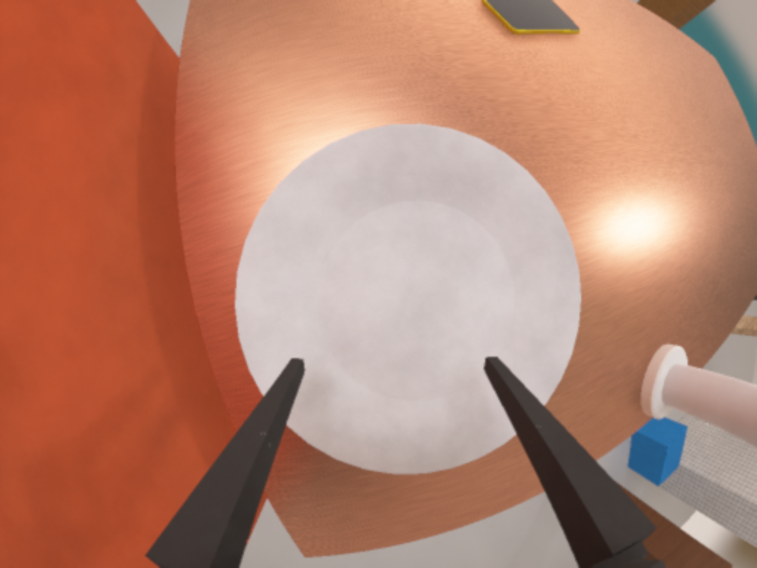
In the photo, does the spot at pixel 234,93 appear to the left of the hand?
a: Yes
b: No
a
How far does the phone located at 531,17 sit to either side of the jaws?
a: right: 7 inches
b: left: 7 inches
a
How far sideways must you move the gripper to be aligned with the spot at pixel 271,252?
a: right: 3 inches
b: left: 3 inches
b
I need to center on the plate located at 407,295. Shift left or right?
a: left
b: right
b
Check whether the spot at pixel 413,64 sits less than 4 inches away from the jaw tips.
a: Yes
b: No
b
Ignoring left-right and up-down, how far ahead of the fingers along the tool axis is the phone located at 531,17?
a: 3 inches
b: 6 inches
b
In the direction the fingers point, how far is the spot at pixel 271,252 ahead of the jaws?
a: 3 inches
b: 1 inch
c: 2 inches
c
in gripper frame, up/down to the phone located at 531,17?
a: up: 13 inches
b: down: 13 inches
a
